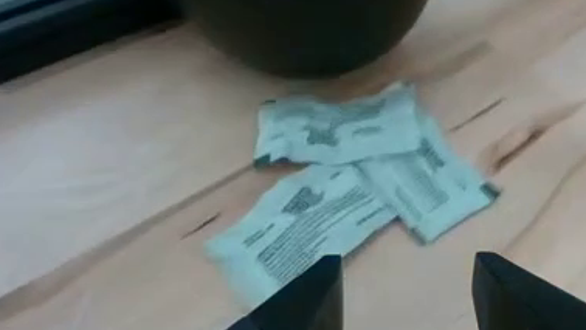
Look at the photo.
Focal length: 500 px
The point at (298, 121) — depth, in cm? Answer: 18.1 centimeters.
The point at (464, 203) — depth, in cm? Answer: 15.5 centimeters.
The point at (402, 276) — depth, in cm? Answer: 14.3 centimeters.
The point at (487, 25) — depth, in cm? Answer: 21.5 centimeters.
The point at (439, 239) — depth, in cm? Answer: 15.0 centimeters.
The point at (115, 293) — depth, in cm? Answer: 15.0 centimeters.
